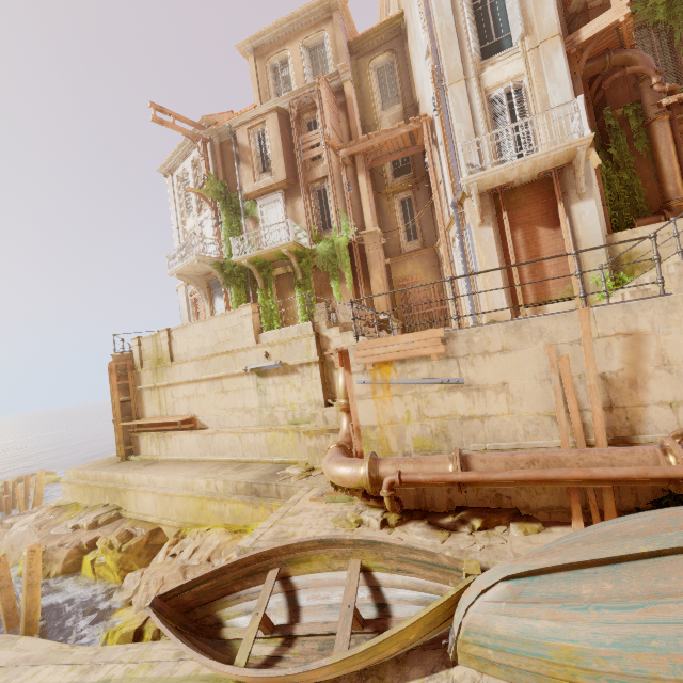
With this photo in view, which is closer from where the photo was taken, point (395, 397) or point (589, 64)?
point (395, 397)

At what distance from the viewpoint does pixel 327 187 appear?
1773cm

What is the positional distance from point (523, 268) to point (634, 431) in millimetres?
7005

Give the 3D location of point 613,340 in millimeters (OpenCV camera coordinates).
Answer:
(4238, -8, 5328)

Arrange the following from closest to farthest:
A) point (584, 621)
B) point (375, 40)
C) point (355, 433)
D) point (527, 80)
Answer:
point (584, 621) → point (355, 433) → point (527, 80) → point (375, 40)

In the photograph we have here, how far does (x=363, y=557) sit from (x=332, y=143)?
16540 mm

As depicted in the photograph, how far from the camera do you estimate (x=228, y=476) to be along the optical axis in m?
10.9

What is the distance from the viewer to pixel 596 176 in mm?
10461

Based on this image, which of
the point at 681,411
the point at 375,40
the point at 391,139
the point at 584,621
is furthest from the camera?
the point at 375,40

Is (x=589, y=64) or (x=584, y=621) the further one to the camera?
(x=589, y=64)

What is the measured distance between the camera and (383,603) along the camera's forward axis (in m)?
5.00

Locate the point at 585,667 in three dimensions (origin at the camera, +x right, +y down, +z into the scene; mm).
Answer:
(2192, 2931, 3070)

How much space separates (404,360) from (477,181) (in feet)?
23.3

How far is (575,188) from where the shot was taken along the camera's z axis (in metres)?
10.0

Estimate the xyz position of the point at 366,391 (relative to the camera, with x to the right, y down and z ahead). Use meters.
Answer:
(0.49, 0.98, 6.73)

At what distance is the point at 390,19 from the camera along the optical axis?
17547 millimetres

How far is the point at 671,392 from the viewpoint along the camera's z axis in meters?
5.07

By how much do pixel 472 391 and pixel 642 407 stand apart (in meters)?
2.43

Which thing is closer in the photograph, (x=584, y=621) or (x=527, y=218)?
(x=584, y=621)

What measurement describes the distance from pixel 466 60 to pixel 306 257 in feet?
32.6

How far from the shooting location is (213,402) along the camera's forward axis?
44.8 feet

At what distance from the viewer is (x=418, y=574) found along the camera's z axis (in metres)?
4.80

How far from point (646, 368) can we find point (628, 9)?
1131 centimetres
